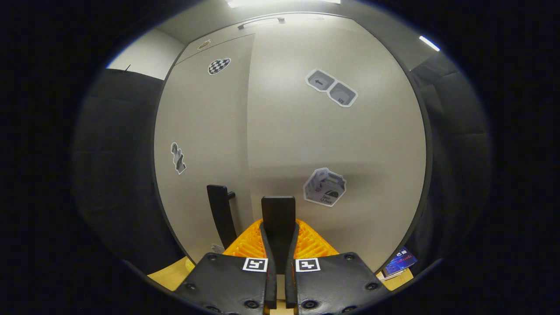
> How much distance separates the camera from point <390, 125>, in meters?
Its depth is about 0.125 m.
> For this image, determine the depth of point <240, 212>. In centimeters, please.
18.3 cm from the camera.
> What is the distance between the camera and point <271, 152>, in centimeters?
That's 15.0 cm.
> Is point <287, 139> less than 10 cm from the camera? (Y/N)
N.
